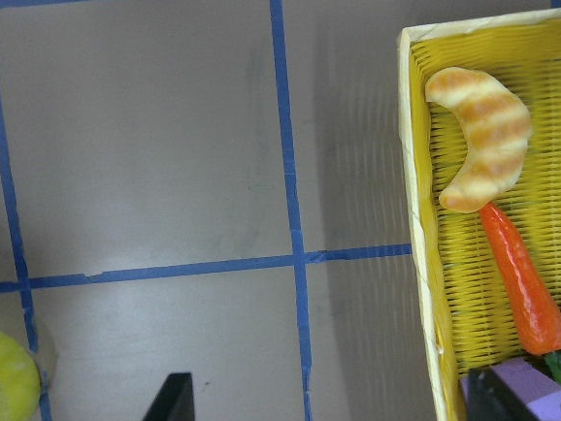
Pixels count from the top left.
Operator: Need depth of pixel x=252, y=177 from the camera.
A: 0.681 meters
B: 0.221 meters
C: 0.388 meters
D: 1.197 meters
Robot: C
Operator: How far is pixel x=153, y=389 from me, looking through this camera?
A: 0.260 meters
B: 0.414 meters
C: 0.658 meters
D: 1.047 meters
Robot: B
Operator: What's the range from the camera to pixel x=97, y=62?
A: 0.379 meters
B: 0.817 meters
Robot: A
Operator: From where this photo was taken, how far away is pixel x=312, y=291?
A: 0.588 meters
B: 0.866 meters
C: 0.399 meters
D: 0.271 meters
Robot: C
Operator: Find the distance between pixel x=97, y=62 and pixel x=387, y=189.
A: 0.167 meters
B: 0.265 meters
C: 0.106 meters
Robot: B
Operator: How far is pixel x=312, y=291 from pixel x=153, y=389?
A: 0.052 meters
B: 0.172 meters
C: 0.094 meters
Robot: B
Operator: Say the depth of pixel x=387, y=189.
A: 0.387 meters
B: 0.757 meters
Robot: A
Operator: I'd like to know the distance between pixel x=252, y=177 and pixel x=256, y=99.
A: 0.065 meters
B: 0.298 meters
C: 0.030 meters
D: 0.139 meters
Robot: A
